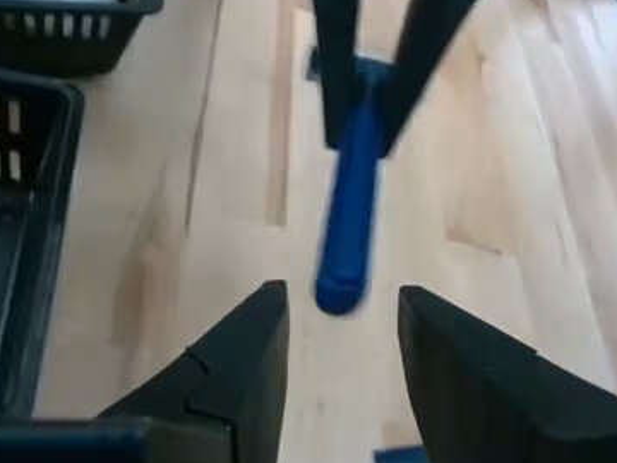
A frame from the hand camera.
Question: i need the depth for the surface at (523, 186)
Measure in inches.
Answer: Around 13.0in

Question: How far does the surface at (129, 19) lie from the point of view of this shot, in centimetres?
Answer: Around 21.8cm

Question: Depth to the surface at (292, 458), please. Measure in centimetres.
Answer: Around 20.6cm

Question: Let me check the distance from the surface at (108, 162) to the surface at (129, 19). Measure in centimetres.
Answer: Around 5.9cm

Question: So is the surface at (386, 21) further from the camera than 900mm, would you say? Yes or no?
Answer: No

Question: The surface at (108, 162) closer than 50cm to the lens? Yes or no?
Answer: Yes

